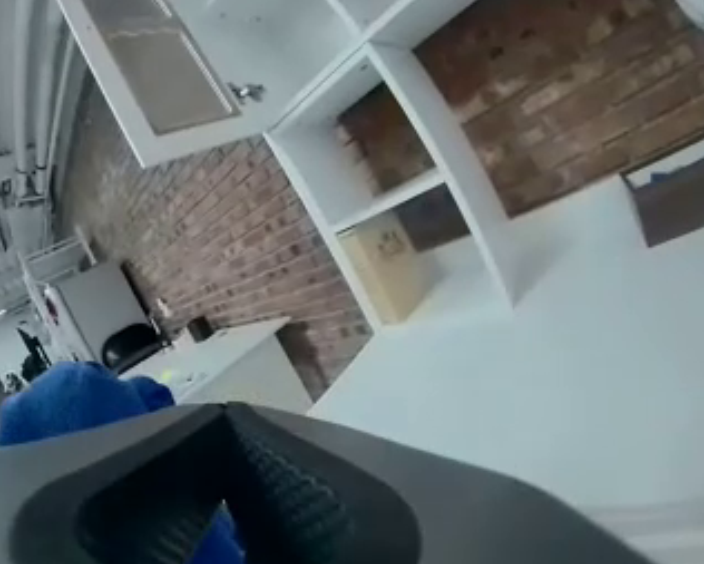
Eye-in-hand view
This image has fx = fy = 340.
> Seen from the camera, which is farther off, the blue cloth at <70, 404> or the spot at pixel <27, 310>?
spot at pixel <27, 310>
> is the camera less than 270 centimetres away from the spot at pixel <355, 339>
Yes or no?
yes
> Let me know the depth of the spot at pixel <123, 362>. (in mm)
1950
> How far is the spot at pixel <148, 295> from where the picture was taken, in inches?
86
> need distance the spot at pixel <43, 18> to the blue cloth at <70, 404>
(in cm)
211
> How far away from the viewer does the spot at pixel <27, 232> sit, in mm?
2630
